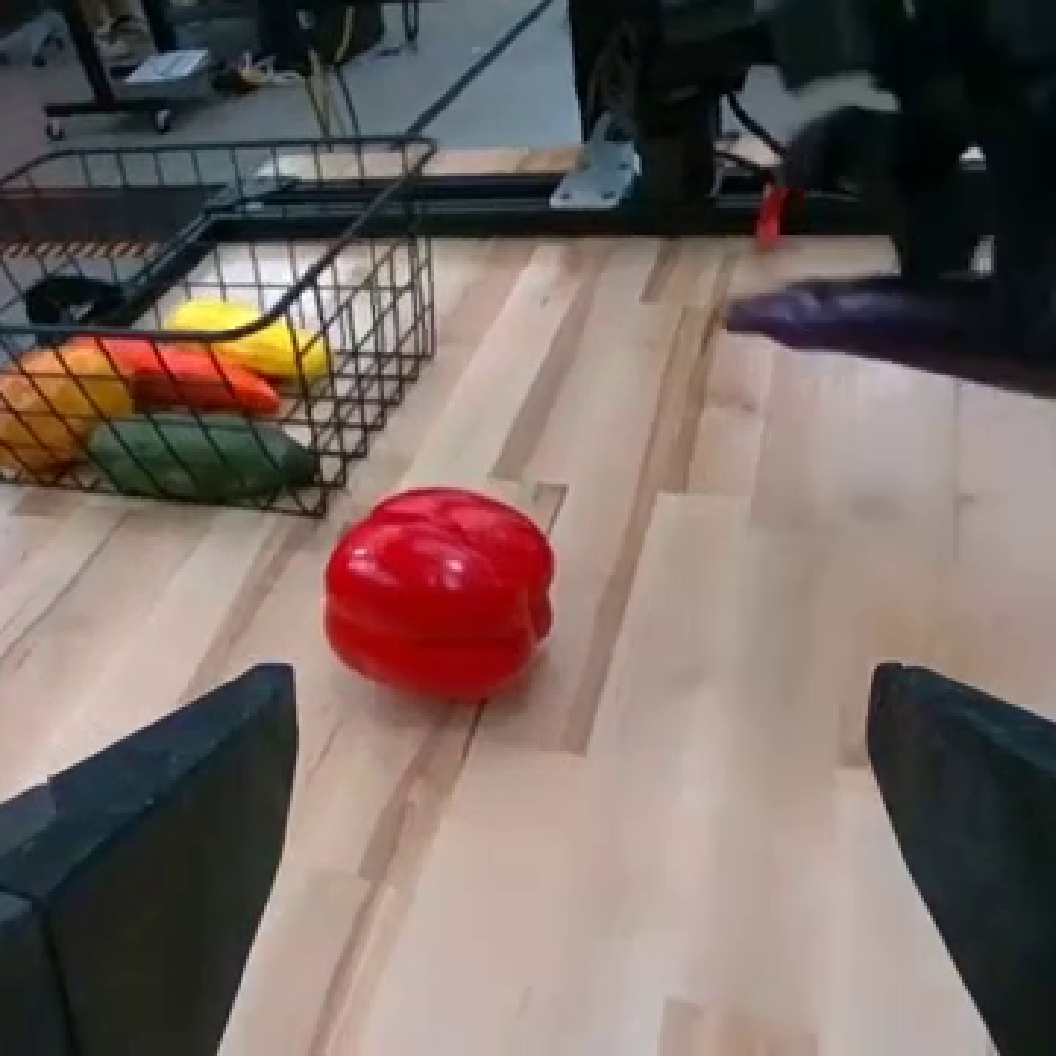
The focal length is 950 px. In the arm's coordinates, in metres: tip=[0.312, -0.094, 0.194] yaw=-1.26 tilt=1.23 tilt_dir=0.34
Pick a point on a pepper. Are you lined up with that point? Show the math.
Pepper: pixel (435, 594)
Going straight down, the gripper lands: below the image
Error right in the image ≈ -0.047 m
Error up in the image ≈ 0.178 m
Image right, in the arm's axes = (cos(yaw), sin(yaw)) = (cos(-1.26), sin(-1.26)) = (0.306, -0.952)
Image up, in the arm's axes = (-sin(yaw), cos(yaw)) = (0.952, 0.306)
Move = error right × image right + error up × image up = -0.047 × (0.306, -0.952) + 0.178 × (0.952, 0.306) = (0.155, 0.099) m
Target = tip + move = (0.312, -0.094) + (0.155, 0.099) = (0.467, 0.005) m
Distance to move = √(0.155² + 0.099²) = 0.184 m
Lined up (within 0.02 m)? 0.184 ≥ 0.02, so no
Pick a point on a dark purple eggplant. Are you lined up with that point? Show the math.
Dark purple eggplant: pixel (963, 332)
Going straight down, the gripper lands: below the image
Error right in the image ≈ 0.148 m
Error up in the image ≈ 0.234 m
Image right, in the arm's axes = (cos(yaw), sin(yaw)) = (cos(-1.26), sin(-1.26)) = (0.306, -0.952)
Image up, in the arm's axes = (-sin(yaw), cos(yaw)) = (0.952, 0.306)
Move = error right × image right + error up × image up = 0.148 × (0.306, -0.952) + 0.234 × (0.952, 0.306) = (0.268, -0.069) m
Target = tip + move = (0.312, -0.094) + (0.268, -0.069) = (0.580, -0.163) m
Distance to move = √(0.268² + (-0.069)²) = 0.277 m
Lined up (within 0.02 m)? 0.277 ≥ 0.02, so no
